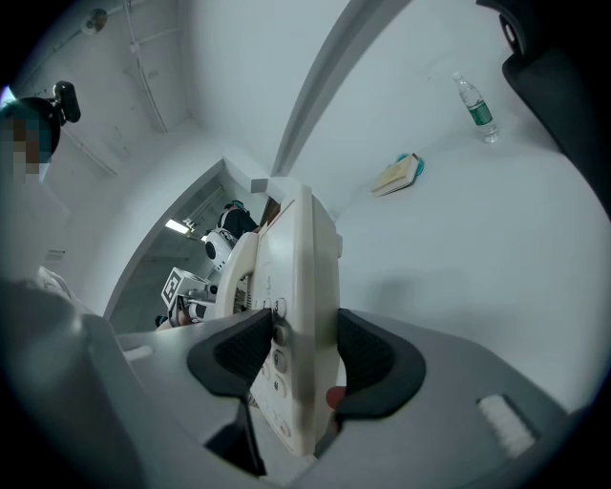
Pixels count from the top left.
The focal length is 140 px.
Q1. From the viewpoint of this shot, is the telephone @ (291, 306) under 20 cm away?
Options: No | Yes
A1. Yes

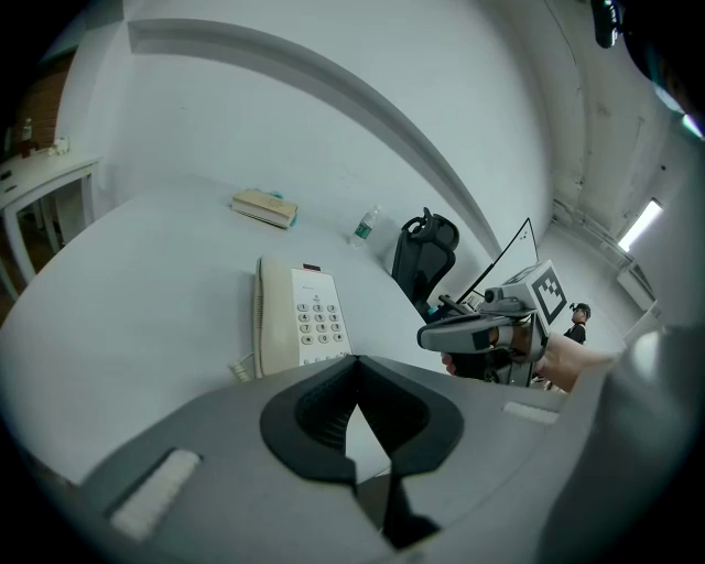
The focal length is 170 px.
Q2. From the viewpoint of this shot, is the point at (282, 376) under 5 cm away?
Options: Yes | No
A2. No

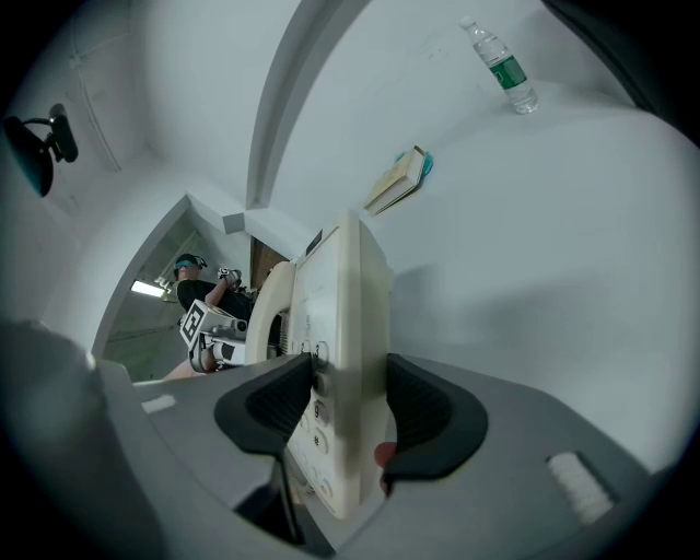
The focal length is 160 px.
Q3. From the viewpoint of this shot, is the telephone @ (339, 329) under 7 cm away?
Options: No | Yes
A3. No

